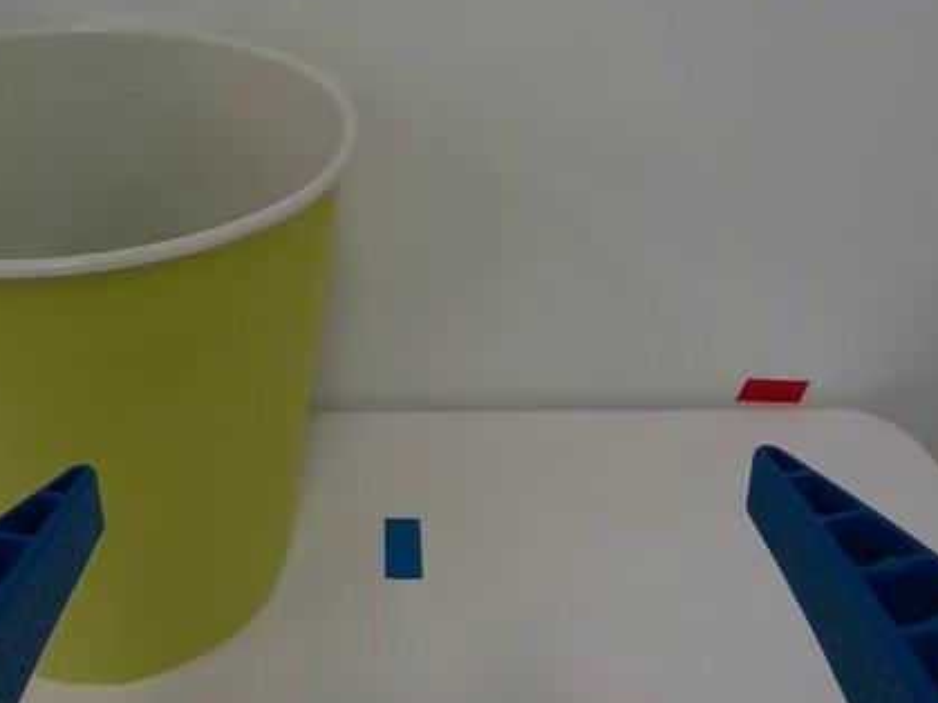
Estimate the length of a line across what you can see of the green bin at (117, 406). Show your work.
Actual size ≈ 28.5 cm
Opposite edges: (124, 32), (124, 681)
Size in the image = 681 - 32 = 649 px
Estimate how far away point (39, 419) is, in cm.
27.5
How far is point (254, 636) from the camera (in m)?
0.40
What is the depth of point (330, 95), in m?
0.36
